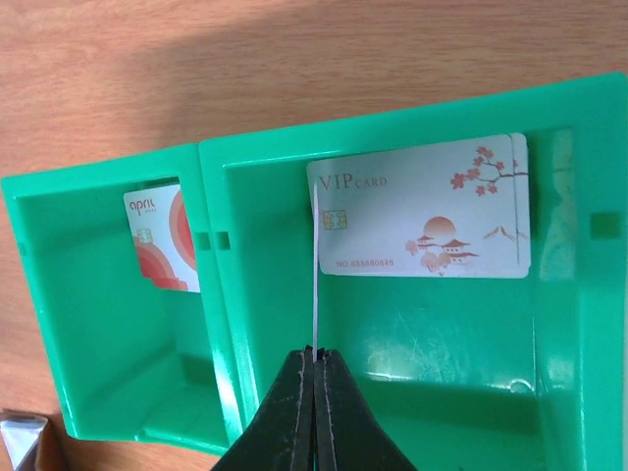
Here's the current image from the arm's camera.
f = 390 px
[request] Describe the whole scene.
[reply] Two green bins sit side by side on a wood-grain surface, each with a card inside. A dark pointed gripper with a thin pale strip reaches in from the bottom edge, and part of a silvery and brown object shows at the lower left.
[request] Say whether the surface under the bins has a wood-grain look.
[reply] Yes, it does.
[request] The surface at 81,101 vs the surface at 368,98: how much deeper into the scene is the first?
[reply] 2.9 inches
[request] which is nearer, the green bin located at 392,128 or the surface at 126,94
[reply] the green bin located at 392,128
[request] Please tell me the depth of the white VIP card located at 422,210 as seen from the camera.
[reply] 6.4 inches
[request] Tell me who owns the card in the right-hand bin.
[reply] The photo doesn't show who owns that card, so I can't tell.
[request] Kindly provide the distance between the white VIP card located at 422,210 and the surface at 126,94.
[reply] 7.7 inches
